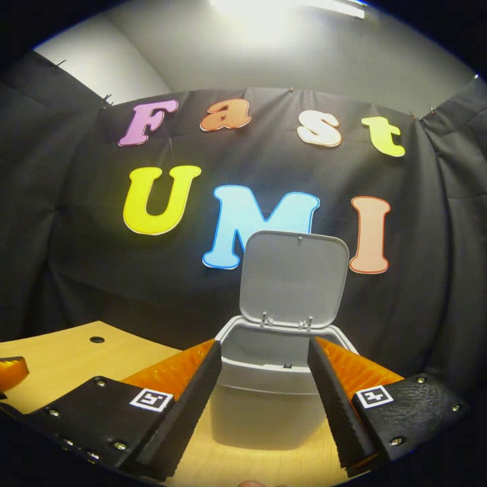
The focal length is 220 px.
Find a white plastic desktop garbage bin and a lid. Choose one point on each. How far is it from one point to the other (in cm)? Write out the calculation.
White plastic desktop garbage bin: pixel (262, 369), depth ≈ 20.1 cm
Lid: pixel (295, 262), depth ≈ 37.5 cm
Gap across the image ≈ 13.3 cm
Depth gap = 37.5 − 20.1 = 17.4 cm
Total distance = √(gap across the image² + depth gap²) = √(13.3² + 17.4²) = 21.9 cm
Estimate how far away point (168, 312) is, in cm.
63.5
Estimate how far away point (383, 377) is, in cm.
8.1
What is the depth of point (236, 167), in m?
0.680
